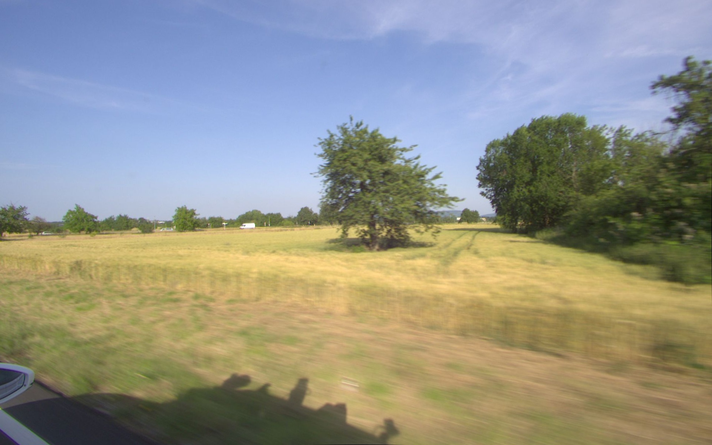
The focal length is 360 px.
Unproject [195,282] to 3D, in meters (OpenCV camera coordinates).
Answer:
(-4.41, 1.40, 9.95)

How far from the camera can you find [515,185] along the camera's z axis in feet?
152

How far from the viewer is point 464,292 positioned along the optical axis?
640cm

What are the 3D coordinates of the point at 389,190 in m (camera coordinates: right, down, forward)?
(2.08, -2.35, 22.96)

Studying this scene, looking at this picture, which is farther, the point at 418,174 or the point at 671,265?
the point at 418,174

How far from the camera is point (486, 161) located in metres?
54.1

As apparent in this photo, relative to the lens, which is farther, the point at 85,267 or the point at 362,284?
the point at 85,267

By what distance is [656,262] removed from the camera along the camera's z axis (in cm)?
1148

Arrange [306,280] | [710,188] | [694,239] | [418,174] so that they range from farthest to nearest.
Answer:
[418,174]
[710,188]
[694,239]
[306,280]

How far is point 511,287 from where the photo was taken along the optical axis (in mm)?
7028

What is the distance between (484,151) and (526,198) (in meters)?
8.44

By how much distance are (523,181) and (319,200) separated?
32.7 meters

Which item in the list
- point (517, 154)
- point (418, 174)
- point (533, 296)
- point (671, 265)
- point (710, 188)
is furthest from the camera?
point (517, 154)

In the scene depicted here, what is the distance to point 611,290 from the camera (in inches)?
283

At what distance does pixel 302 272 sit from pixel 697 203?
1475 cm

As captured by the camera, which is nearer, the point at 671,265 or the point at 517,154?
the point at 671,265

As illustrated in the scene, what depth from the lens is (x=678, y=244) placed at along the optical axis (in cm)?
1108

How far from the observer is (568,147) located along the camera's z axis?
4609 centimetres

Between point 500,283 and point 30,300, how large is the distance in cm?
1003

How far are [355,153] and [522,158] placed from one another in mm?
33848

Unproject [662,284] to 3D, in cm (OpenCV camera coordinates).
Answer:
(712, 124, 849)

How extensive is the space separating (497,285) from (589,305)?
1.70m

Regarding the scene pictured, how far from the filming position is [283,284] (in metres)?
8.26
